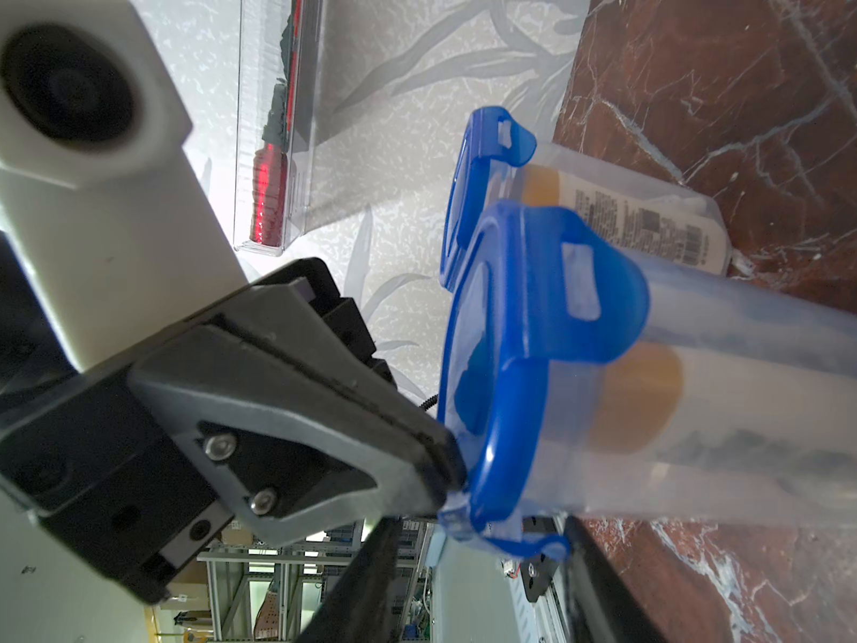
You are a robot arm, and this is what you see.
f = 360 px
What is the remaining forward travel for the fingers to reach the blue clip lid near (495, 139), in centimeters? 11.3
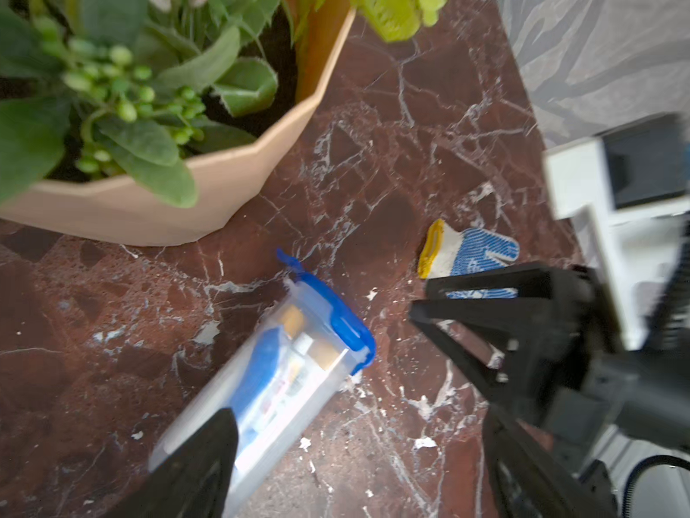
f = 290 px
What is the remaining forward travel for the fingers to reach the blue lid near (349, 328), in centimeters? 9.4
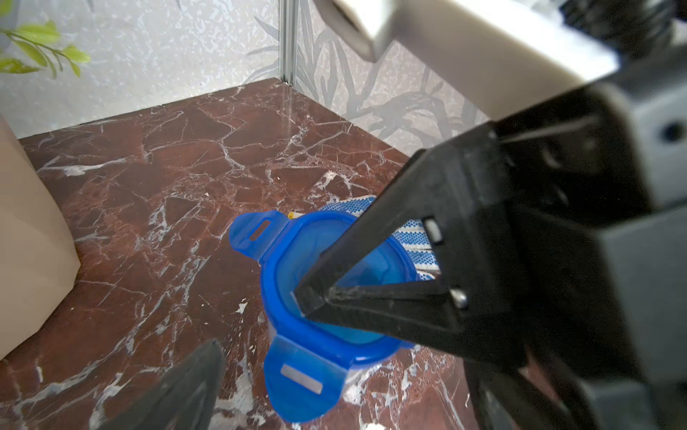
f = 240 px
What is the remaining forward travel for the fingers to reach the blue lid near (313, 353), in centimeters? 0.6
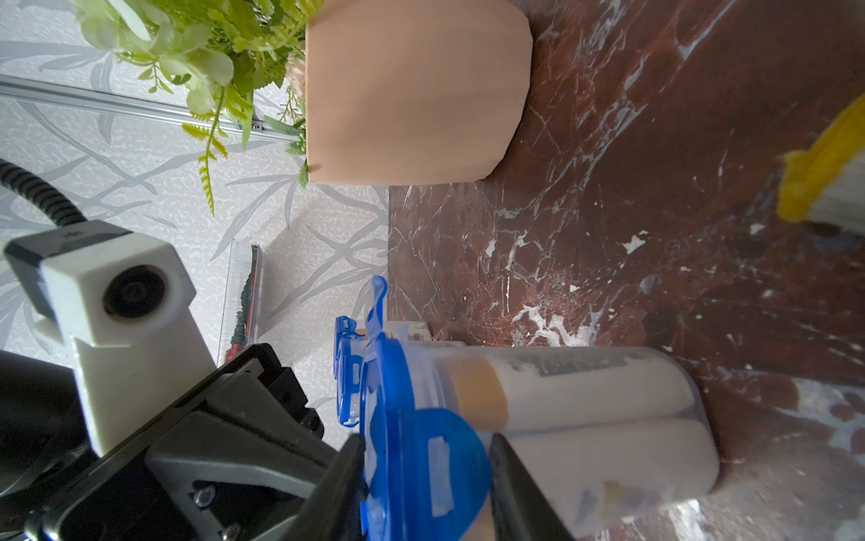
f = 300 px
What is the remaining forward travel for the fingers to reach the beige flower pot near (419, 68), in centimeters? 20.0
